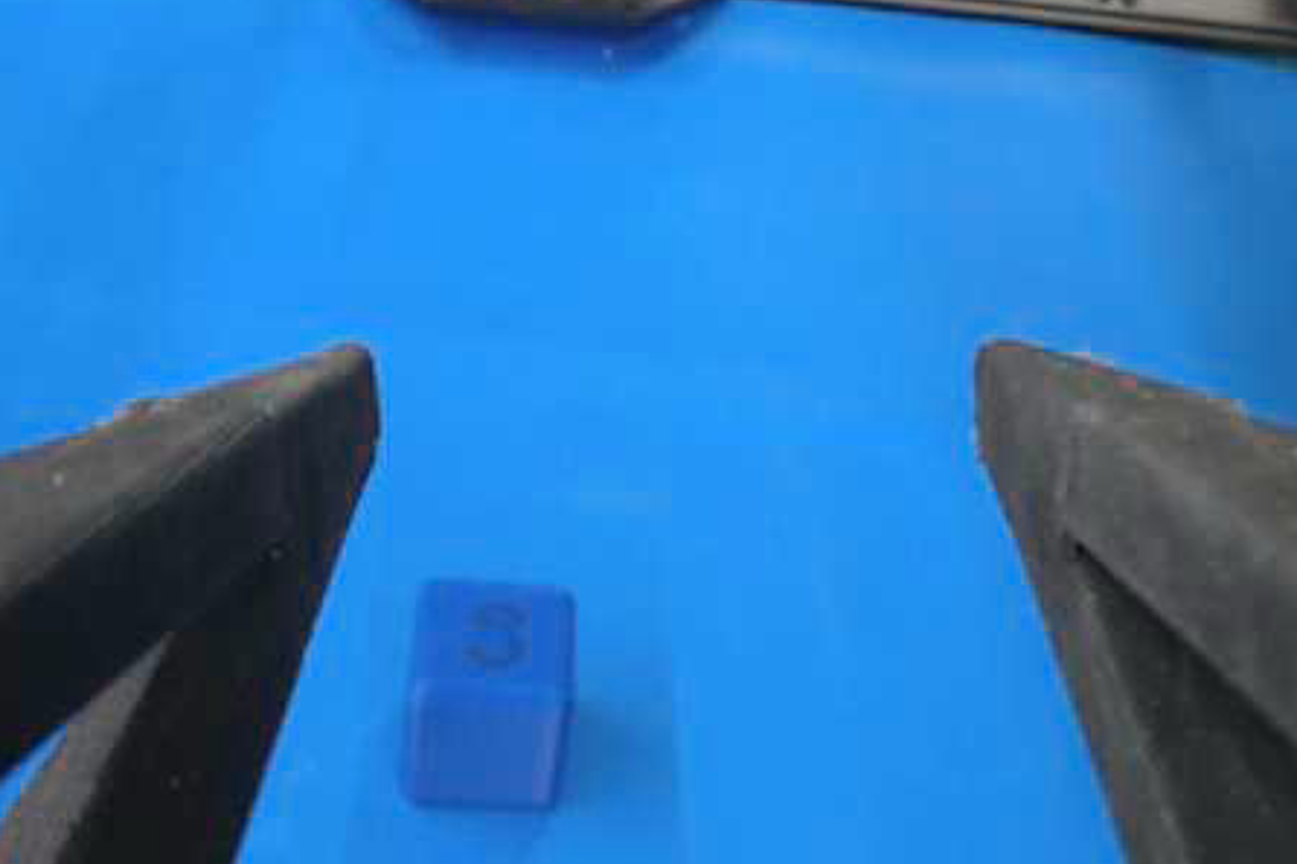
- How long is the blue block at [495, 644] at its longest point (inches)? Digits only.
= 2.0
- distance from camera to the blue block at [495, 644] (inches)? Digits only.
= 17.3
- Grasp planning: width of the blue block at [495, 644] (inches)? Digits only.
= 1.4
